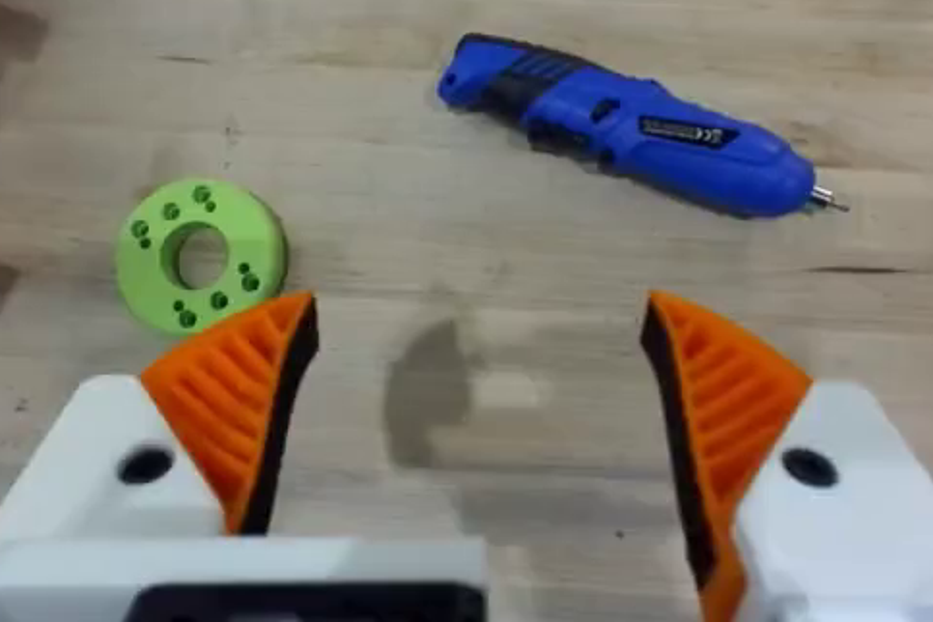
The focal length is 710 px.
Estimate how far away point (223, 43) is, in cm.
42.2
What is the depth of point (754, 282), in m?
0.397
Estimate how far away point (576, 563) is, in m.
0.377
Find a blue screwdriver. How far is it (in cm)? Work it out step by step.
Pixel: (634, 120)
Edges: (451, 58), (832, 201)
Size in pixels = √((832 − 451)² + (201 − 58)²) = 407 px
Physical size ≈ 22.9 cm
Depth = focal length × physical size / size in pixels = 710 × 22.9 / 407 = 39.9 cm
